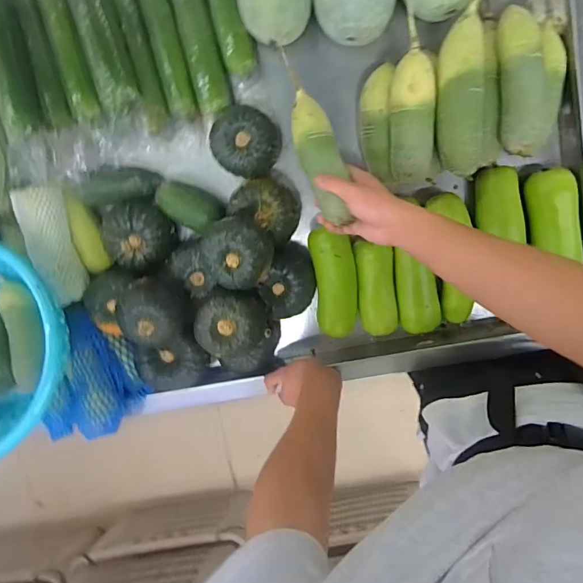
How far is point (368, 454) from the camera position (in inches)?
54.58

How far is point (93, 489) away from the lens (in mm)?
1617

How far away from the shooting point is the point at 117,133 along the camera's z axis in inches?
24.44

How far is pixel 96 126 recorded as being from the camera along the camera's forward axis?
0.624 m

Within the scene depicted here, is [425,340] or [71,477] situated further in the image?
[71,477]

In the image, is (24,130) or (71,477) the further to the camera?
(71,477)

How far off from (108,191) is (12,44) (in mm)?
226

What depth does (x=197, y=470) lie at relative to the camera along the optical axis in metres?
1.680

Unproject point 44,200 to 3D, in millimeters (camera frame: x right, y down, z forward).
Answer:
(-375, -139, 646)

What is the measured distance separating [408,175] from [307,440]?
376 millimetres

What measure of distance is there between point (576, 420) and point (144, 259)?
620 millimetres

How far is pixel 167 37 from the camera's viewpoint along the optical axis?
2.038ft

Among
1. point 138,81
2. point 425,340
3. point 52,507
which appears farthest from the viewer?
point 52,507

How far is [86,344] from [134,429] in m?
1.177

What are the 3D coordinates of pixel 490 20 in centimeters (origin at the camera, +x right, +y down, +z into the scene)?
(28.2, -38.4, 58.0)

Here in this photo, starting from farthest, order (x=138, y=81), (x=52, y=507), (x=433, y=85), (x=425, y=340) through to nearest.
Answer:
(x=52, y=507)
(x=425, y=340)
(x=138, y=81)
(x=433, y=85)

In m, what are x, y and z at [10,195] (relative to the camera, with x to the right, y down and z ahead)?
(-0.428, -0.146, 0.649)

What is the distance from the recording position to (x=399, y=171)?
23.21 inches

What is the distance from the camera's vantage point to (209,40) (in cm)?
61.8

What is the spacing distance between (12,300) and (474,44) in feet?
2.459

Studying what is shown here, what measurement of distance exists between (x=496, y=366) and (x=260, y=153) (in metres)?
0.461

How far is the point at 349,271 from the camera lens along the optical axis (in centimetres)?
66.0

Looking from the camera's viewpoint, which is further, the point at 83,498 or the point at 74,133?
the point at 83,498
